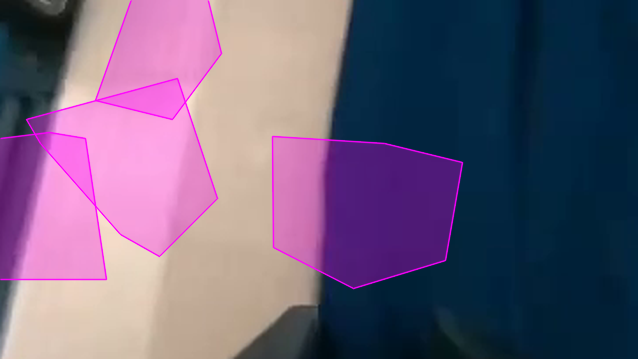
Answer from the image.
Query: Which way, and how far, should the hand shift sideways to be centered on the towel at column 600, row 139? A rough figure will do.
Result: The left/right displacement of the towel at column 600, row 139 relative to the tool tip is 5 cm right.
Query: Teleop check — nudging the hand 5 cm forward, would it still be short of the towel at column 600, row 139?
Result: Nope
